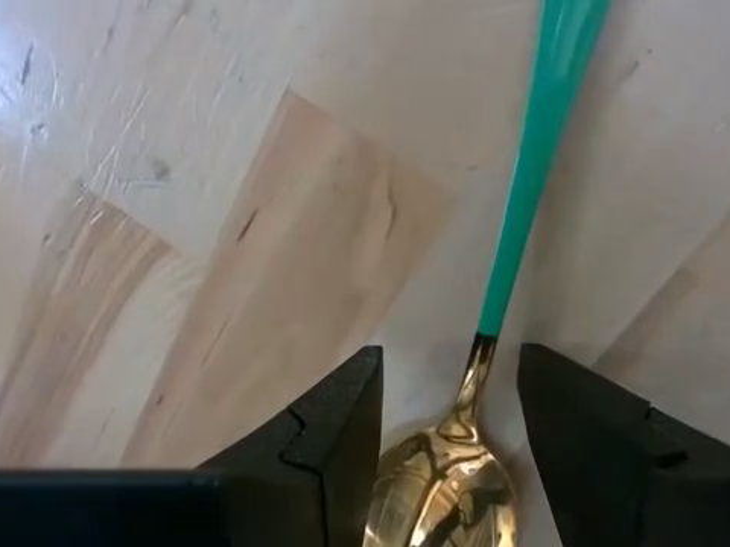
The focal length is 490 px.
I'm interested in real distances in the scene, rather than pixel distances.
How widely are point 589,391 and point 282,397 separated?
0.250 ft

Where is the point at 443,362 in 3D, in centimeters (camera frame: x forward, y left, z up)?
(10.9, -1.8, -2.0)

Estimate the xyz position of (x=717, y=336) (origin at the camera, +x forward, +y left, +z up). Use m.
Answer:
(0.090, -0.069, -0.012)

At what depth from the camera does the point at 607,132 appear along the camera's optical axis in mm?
86

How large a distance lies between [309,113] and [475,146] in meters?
0.034

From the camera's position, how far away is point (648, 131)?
0.274 ft

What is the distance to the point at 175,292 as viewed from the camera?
12.6 centimetres

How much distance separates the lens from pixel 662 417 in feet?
0.219

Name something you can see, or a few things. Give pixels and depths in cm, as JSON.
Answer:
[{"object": "green handle", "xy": [530, 181], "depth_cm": 8.9}, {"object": "gold bowl", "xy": [441, 486], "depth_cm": 11.0}]

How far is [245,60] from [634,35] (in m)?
0.073

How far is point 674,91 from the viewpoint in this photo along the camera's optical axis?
0.264 feet

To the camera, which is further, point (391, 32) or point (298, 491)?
point (391, 32)

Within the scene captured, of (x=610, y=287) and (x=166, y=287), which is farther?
(x=166, y=287)

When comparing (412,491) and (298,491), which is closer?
(298,491)

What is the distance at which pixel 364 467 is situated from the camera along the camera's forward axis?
81mm

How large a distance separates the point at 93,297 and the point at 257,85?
0.073m

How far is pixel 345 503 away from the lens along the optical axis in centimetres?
7.0

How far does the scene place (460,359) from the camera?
10.8 centimetres
